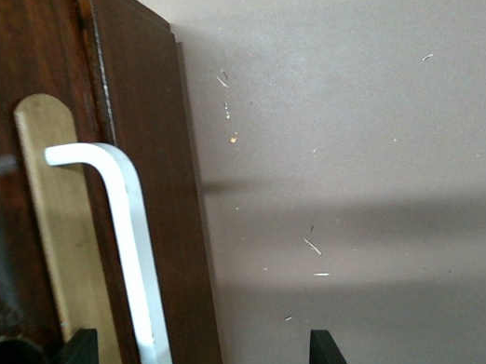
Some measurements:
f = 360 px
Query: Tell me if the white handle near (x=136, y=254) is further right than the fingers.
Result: no
